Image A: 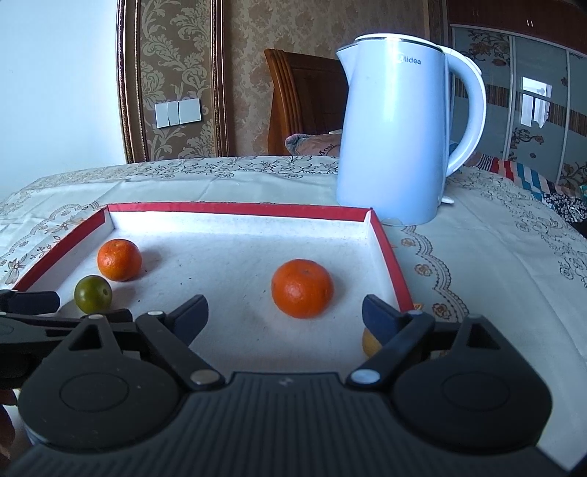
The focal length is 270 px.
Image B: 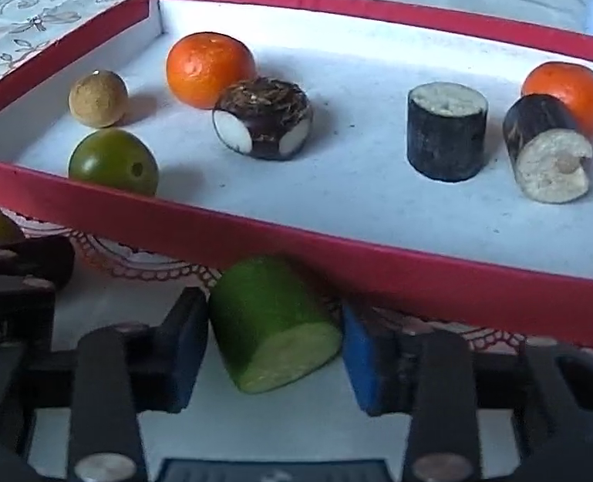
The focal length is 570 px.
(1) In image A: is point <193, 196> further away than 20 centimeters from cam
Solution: Yes
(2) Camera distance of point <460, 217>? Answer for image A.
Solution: 32.9 centimeters
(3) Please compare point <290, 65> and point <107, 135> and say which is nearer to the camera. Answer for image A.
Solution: Point <107, 135>
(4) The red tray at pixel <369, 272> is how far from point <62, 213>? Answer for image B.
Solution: 11.2 centimeters
